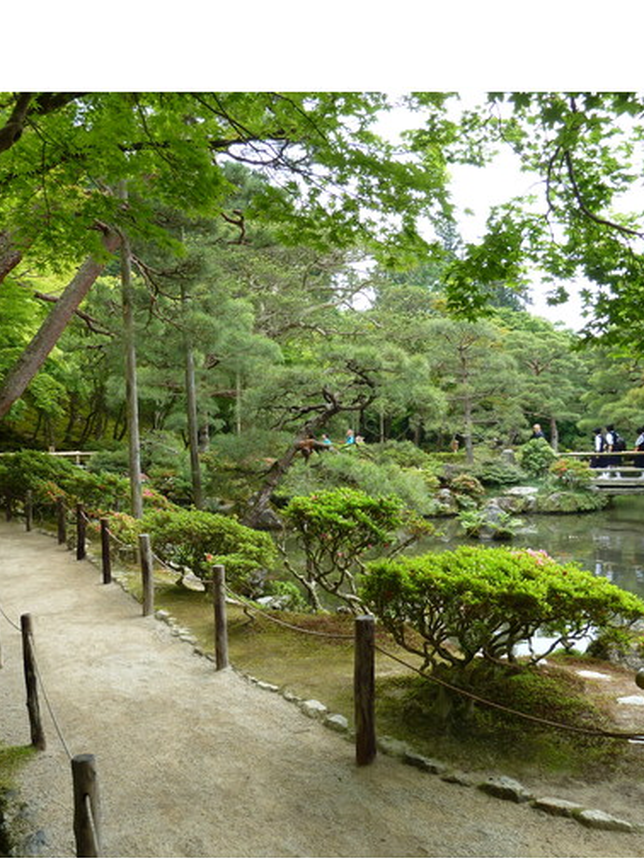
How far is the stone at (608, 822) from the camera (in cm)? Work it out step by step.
Edges: (574, 816), (633, 826)
Physical size ≈ 24.5 cm
Size in pixels = √((633 − 574)² + (826 − 816)²) = 60 px
Focal length ≈ 620 px
Distance = focal length × physical size ÷ size in pixels = 620 × 24.5 ÷ 60 = 253.2 cm
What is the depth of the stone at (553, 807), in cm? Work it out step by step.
Edges: (530, 801), (580, 812)
Physical size ≈ 21.8 cm
Size in pixels = √((580 − 530)² + (812 − 801)²) = 51 px
Distance = focal length × physical size ÷ size in pixels = 620 × 21.8 ÷ 51 = 265.0 cm
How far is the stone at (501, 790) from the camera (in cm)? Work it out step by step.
Edges: (478, 783), (531, 798)
Physical size ≈ 24.3 cm
Size in pixels = √((531 − 478)² + (798 − 783)²) = 55 px
Distance = focal length × physical size ÷ size in pixels = 620 × 24.3 ÷ 55 = 273.9 cm
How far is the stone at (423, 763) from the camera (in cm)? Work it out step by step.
Edges: (402, 754), (444, 772)
Physical size ≈ 22.3 cm
Size in pixels = √((444 − 402)² + (772 − 754)²) = 46 px
Distance = focal length × physical size ÷ size in pixels = 620 × 22.3 ÷ 46 = 300.6 cm
